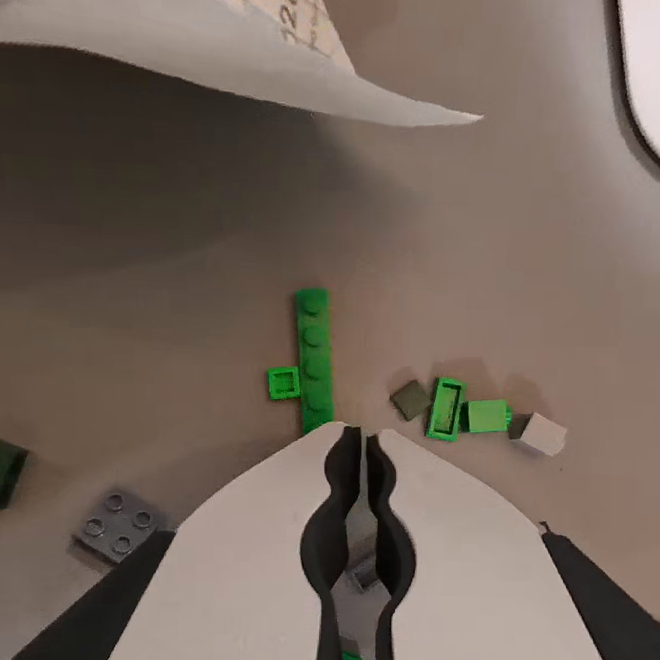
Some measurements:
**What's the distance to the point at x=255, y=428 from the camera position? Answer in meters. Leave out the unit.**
0.158

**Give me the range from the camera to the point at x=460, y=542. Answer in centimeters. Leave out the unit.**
8.6

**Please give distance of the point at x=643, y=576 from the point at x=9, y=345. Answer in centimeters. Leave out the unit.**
17.7

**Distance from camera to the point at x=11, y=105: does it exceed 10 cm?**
yes

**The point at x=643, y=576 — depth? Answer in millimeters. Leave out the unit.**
149

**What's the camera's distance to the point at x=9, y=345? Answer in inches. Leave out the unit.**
6.4

